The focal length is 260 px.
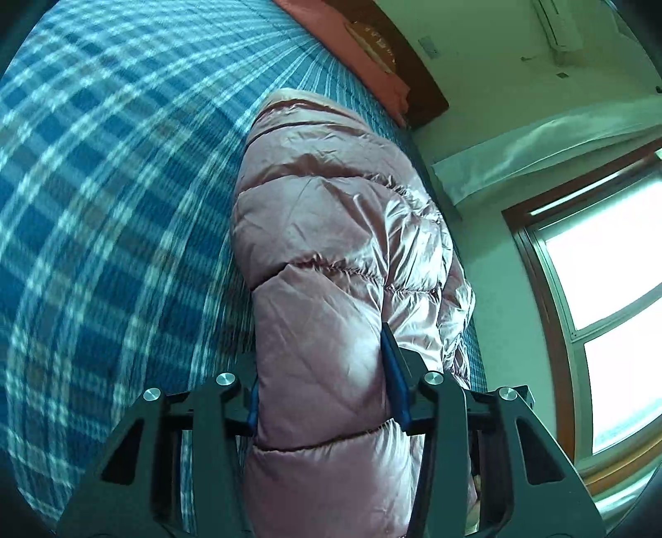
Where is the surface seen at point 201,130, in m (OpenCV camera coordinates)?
(-0.102, -0.110, 0.161)

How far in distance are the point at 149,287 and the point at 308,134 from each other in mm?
117

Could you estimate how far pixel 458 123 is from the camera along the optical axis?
128.9cm

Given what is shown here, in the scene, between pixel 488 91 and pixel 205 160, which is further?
pixel 488 91

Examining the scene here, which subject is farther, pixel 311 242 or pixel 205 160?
pixel 205 160

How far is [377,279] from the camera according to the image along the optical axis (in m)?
0.112

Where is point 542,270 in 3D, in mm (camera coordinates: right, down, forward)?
(789, 3, 716)

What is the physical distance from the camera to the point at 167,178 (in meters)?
0.128

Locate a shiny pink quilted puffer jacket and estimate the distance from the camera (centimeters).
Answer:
[331,231], 10.8 centimeters

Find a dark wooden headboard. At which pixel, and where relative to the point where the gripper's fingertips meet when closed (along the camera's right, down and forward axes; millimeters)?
(413, 70), offset (515, -1277, 1044)

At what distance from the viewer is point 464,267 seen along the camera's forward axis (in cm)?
93.0

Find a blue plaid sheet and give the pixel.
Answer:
(103, 186)

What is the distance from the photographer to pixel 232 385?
74mm

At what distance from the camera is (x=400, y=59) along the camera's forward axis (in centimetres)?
111.5

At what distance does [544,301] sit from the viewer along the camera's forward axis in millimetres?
677

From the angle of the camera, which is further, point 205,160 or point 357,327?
point 205,160

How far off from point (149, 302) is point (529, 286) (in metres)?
1.031

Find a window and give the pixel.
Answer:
[600,289]

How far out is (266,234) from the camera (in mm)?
104

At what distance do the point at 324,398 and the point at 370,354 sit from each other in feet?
0.082

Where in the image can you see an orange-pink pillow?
(351, 41)

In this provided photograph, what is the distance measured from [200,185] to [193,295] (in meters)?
0.075
